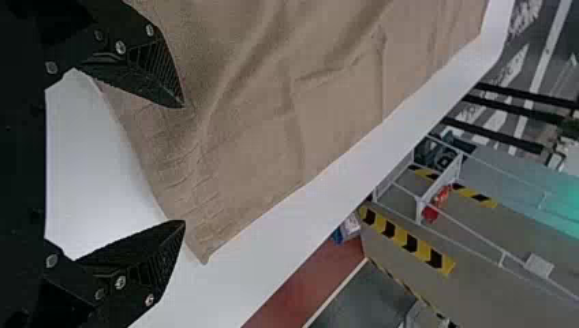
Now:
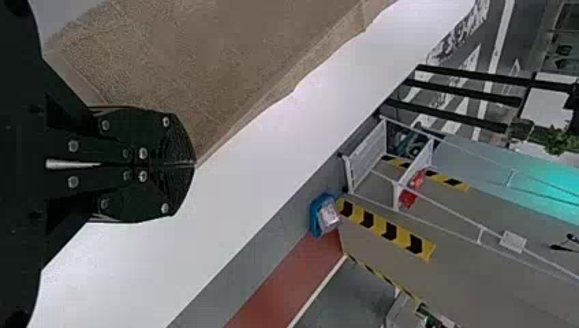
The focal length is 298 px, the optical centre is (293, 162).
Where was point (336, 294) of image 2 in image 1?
[356, 293]
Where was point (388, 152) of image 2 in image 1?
[415, 161]
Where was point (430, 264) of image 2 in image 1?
[450, 280]
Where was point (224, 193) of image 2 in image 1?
[246, 272]
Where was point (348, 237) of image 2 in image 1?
[370, 243]
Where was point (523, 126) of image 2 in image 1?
[576, 126]
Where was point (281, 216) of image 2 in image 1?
hidden
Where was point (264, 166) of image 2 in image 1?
[279, 246]
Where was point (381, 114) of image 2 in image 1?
hidden
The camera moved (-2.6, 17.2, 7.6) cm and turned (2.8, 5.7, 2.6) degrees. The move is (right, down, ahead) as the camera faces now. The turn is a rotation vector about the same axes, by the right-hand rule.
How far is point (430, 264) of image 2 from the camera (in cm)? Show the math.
In image 1: (450, 280)
Lens distortion: small
With the camera's turn undone = (450, 280) rotated by (-2.8, -5.7, -2.6) degrees = (422, 285)
Shift in y = 285 − 264 = 21 px
Pixels from centre = 285 − 162 = 123 px
Depth = (focal length × move down − pixels from centre × move ahead) ÷ shift = (298 × 17.2 − 123 × 7.6) ÷ 21 = (5125.6 − 934.8) ÷ 21 = 4190.8 ÷ 21 = 199.6 cm
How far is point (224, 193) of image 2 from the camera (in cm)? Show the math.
In image 1: (246, 272)
Lens distortion: small
With the camera's turn undone = (246, 272) rotated by (-2.8, -5.7, -2.6) degrees = (219, 294)
Shift in y = 294 − 193 = 101 px
Pixels from centre = 294 − 162 = 132 px
Depth = (focal length × move down − pixels from centre × move ahead) ÷ shift = (298 × 17.2 − 132 × 7.6) ÷ 101 = (5125.6 − 1003.2) ÷ 101 = 4122.4 ÷ 101 = 40.8 cm
